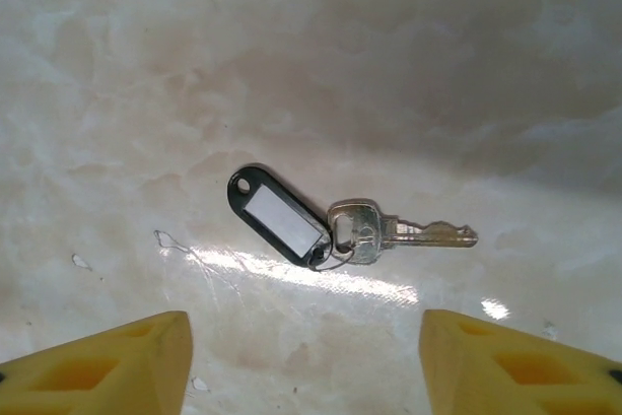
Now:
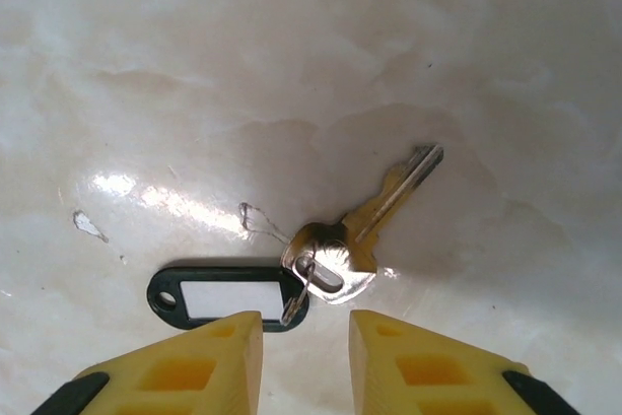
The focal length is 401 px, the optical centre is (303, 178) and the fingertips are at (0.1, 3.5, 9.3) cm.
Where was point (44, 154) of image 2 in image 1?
[51, 223]
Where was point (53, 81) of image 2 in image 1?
[47, 180]
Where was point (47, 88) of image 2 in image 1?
[45, 185]
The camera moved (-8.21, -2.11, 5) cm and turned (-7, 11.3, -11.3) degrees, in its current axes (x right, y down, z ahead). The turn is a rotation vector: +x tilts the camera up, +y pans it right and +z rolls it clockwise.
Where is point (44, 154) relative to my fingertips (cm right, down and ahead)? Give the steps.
In image 1: (51, 223)
Lens distortion: small
Corrected for the turn = (51, 223) rotated by (7, -11.3, 11.3) degrees = (-77, 110)
Shift in x = -77 - 44 = -121 px
Pixels from centre = -77 - 303 = -380 px
Depth = (focal length * move right - pixels from centre * move ahead) / shift = (401 * (-8.21) - (-380) * 5) / (-121) = (-3292.21 - (-1900)) / (-121) = -1392.21 / (-121) = 11.5 cm
Right of the camera = (x - centre x) * depth / focal length = (44 - 303) * 11.5 / 401 = -7.4 cm
Down from the camera = (y - centre y) * depth / focal length = (154 - 178) * 11.5 / 401 = -0.7 cm
From the fingertips = (right, down, depth) - fingertips = (-7.4, -0.7, 11.5) - (0.1, 3.5, 9.3) = (-7.5, -4.2, 2.2) cm
Would closing now pinch that exact spot? no
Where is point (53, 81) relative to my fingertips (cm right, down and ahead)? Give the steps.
In image 1: (47, 180)
Lens distortion: small
Corrected for the turn = (47, 180) rotated by (7, -11.3, 11.3) degrees = (-76, 58)
Shift in x = -76 - 53 = -129 px
Pixels from centre = -76 - 303 = -379 px
Depth = (focal length * move right - pixels from centre * move ahead) / shift = (401 * (-8.21) - (-379) * 5) / (-129) = (-3292.21 - (-1895)) / (-129) = -1397.21 / (-129) = 10.8 cm
Right of the camera = (x - centre x) * depth / focal length = (53 - 303) * 10.8 / 401 = -6.7 cm
Down from the camera = (y - centre y) * depth / focal length = (81 - 178) * 10.8 / 401 = -2.6 cm
From the fingertips = (right, down, depth) - fingertips = (-6.7, -2.6, 10.8) - (0.1, 3.5, 9.3) = (-6.8, -6.1, 1.5) cm
Would closing now pinch that exact spot? no
